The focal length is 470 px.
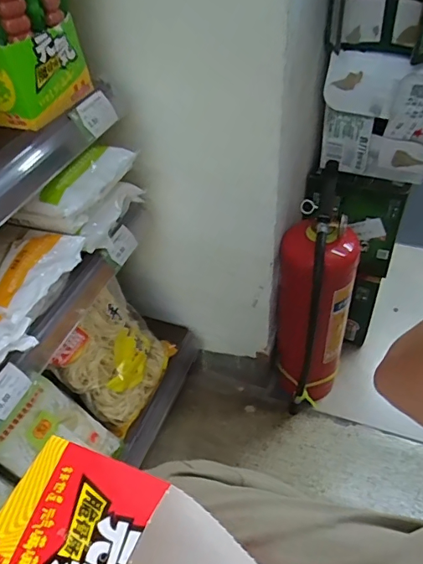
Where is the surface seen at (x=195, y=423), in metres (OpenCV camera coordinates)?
(-0.035, 0.311, 1.030)

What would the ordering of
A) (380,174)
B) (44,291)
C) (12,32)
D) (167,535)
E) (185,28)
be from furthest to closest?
1. (380,174)
2. (185,28)
3. (44,291)
4. (12,32)
5. (167,535)

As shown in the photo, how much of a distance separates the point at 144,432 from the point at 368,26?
2.994 ft

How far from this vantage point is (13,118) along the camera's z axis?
55.2 cm

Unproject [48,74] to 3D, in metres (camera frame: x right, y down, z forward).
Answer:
(-0.182, -0.231, 0.538)

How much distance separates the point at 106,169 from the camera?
0.63 meters

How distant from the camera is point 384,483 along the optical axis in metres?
0.88

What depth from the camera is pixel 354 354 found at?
3.724 feet

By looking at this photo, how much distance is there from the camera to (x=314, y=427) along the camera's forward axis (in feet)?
3.24

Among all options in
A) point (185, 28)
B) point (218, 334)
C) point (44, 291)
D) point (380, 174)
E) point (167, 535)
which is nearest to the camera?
point (167, 535)

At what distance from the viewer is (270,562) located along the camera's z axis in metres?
0.37

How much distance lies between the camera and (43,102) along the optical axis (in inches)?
21.50

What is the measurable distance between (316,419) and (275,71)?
2.270 ft

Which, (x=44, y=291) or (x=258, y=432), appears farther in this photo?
(x=258, y=432)

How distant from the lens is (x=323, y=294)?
81.9cm

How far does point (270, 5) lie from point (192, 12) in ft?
0.44

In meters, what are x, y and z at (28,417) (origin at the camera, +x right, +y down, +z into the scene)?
(-0.266, 0.198, 0.688)

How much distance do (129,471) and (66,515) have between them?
4.1 cm

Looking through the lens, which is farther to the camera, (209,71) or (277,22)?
(209,71)

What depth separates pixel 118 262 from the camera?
2.388 ft

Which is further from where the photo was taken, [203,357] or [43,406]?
[203,357]

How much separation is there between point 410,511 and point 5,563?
81.5 cm

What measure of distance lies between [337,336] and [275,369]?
0.721 feet
